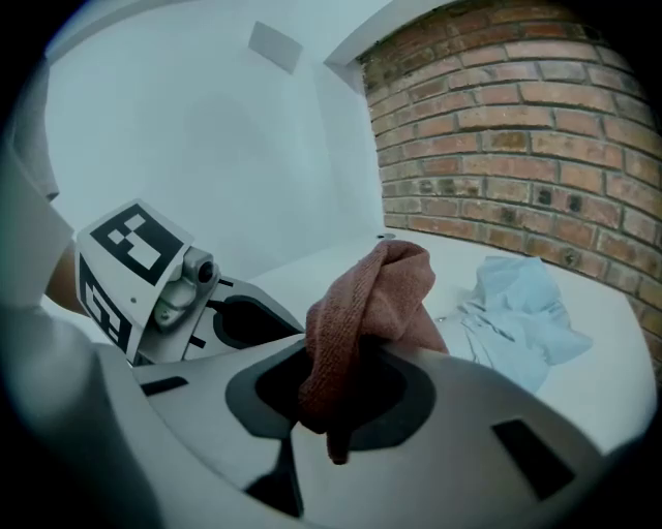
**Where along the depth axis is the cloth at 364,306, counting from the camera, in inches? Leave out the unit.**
3.4

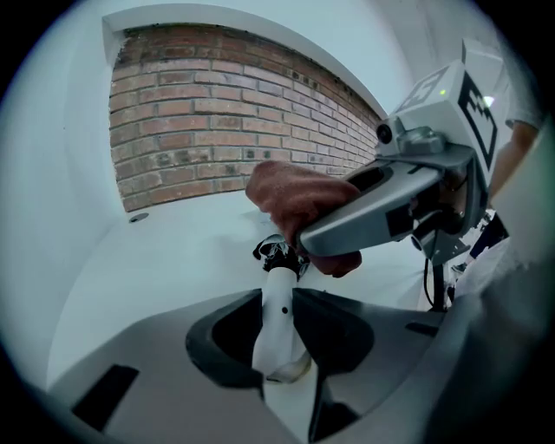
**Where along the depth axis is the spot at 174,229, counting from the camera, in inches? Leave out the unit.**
9.8

